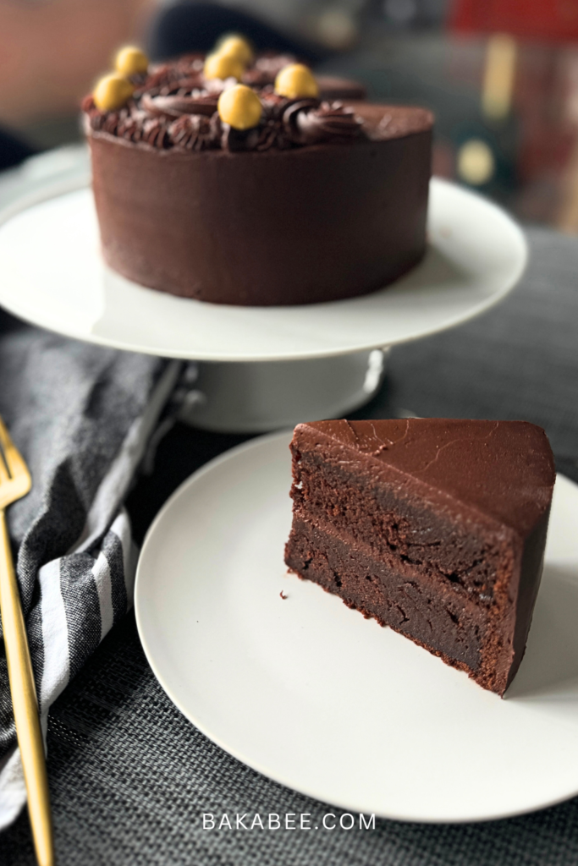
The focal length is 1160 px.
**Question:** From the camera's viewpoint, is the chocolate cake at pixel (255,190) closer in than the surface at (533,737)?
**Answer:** No

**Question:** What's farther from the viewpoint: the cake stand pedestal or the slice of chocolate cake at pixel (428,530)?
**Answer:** The cake stand pedestal sits farther back.

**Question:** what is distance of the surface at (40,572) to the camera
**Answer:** Close to 465 mm.

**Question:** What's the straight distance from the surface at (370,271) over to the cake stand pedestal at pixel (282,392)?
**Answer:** Approximately 77 mm.

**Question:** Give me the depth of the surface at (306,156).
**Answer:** Approximately 516 mm.

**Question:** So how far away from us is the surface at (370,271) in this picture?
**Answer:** Estimated at 554 mm.

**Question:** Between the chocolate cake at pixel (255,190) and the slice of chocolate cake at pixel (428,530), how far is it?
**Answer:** My estimate is 182 mm.

